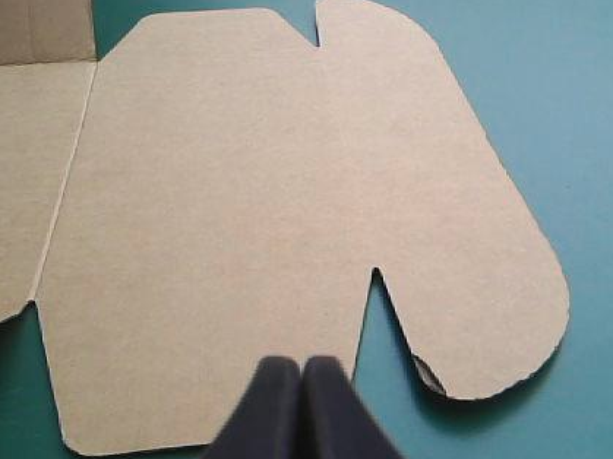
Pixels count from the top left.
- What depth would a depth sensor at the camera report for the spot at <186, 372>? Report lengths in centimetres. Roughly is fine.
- 33 centimeters
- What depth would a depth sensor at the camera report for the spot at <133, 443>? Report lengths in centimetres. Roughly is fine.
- 30 centimeters
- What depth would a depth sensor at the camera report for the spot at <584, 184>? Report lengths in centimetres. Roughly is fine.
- 44 centimeters
